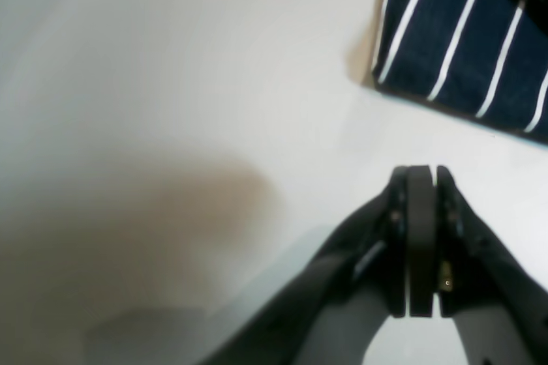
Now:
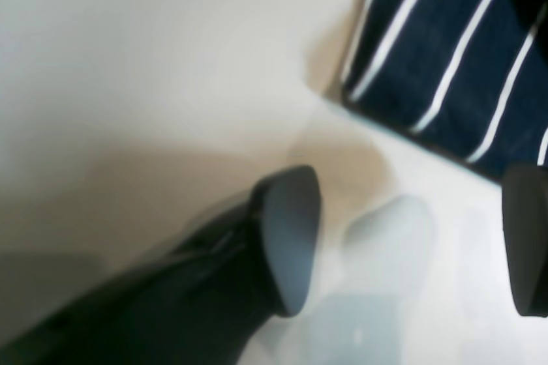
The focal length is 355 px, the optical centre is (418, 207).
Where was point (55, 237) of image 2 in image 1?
[204, 203]
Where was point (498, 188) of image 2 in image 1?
[507, 135]
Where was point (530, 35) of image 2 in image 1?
[519, 7]
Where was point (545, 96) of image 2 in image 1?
[539, 54]
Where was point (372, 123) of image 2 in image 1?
[400, 99]
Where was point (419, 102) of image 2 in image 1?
[429, 77]
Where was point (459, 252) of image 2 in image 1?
[480, 190]
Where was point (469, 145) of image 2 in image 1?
[476, 104]
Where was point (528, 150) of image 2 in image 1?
[526, 100]
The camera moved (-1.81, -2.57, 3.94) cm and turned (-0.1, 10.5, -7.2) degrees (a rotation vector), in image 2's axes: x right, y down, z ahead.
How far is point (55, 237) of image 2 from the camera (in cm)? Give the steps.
In image 1: (204, 203)
Lens distortion: too large to triangulate
Estimated depth ≈ 10.6 cm
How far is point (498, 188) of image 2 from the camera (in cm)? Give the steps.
In image 1: (507, 135)
Lens distortion: small
Corrected for the turn = (507, 135) rotated by (0.1, -10.5, 7.2) degrees = (448, 144)
Disparity in x = 448 − 498 = -50 px
Pixels from centre = 448 − 418 = 30 px
Depth = (focal length × move right − pixels from centre × move ahead) / disparity = (355 × (-1.81) − 30 × 3.94) / (-50) = (-642.55 − 118.2) / (-50) = -760.75 / (-50) = 15.2 cm
